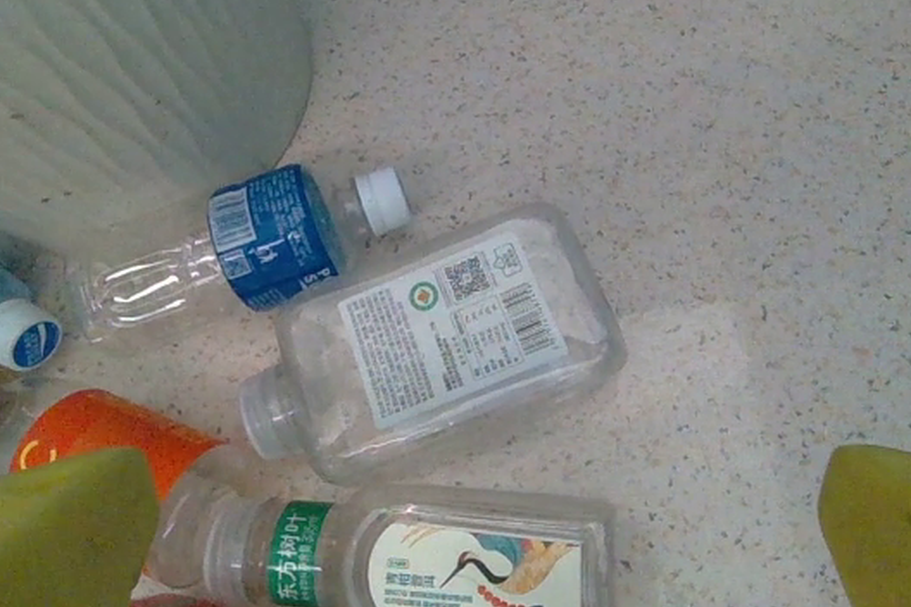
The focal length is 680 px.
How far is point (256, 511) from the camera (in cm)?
27.3
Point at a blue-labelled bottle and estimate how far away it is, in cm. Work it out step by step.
Location: (283, 233)
Endpoints: (72, 309), (402, 193)
Span in pixels = sqrt((402 - 72)^2 + (309 - 193)^2) = 350 px
Actual span ≈ 15.8 cm
Distance from the camera = focal length * actual span / span in pixels = 680 * 15.8 / 350 = 30.7 cm
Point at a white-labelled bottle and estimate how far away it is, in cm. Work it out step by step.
Location: (409, 561)
Endpoints: (204, 561), (611, 561)
Span in pixels = 611 - 204 = 407 px
Actual span ≈ 15.8 cm
Distance from the camera = focal length * actual span / span in pixels = 680 * 15.8 / 407 = 26.4 cm
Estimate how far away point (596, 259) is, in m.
0.34
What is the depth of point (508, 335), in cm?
28.1
